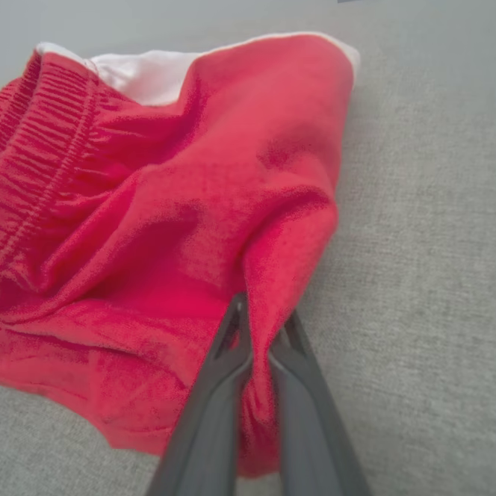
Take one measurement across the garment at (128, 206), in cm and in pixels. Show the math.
Physical size ≈ 15.0 cm
Endpoints: (84, 416), (162, 52)
Apparent size = √((162 - 84)² + (416 - 52)²) = 372 px
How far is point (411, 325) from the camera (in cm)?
10.6
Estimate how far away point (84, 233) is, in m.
0.12
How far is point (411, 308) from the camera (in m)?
0.11
